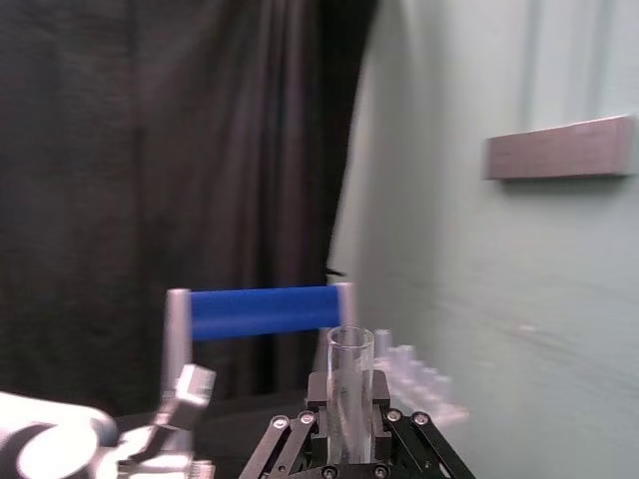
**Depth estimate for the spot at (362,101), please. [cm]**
The spot at (362,101) lies at roughly 106.0 cm from the camera.

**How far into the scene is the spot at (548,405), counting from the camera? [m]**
From where the picture was taken, the spot at (548,405) is about 0.668 m away.

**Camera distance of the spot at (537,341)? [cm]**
The distance between the lens and the spot at (537,341) is 68.2 cm.

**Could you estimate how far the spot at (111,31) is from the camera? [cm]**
The spot at (111,31) appears at a camera distance of 106.8 cm.

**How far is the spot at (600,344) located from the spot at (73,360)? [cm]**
The spot at (600,344) and the spot at (73,360) sit about 124.7 cm from each other.

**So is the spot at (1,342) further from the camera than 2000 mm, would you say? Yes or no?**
No

